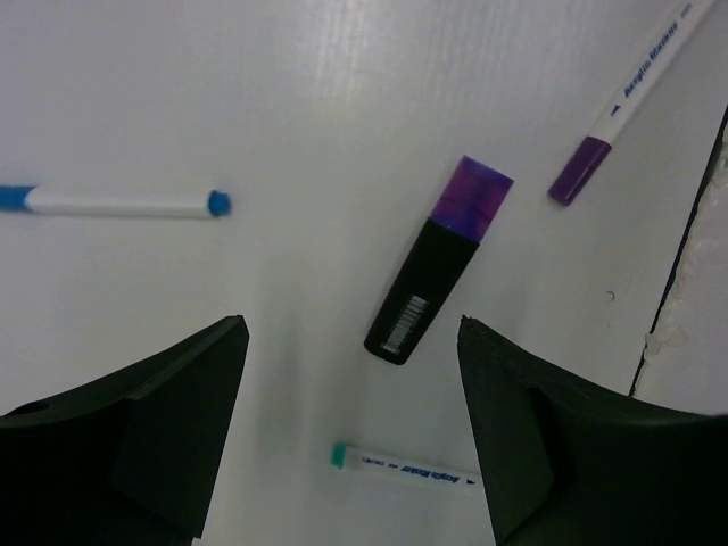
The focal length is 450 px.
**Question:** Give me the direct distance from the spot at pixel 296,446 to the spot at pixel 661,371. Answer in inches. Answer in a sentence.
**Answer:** The distance of the spot at pixel 296,446 from the spot at pixel 661,371 is about 7.8 in.

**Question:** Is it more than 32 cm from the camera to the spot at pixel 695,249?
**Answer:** No

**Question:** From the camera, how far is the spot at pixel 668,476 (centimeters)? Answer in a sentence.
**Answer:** The depth of the spot at pixel 668,476 is 5.1 cm.

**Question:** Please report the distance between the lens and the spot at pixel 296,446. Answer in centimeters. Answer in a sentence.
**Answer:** The spot at pixel 296,446 lies at roughly 24.9 cm from the camera.

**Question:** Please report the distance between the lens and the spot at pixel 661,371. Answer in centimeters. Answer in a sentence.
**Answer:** The spot at pixel 661,371 is at a depth of 22.7 cm.

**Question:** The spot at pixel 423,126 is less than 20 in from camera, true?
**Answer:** Yes

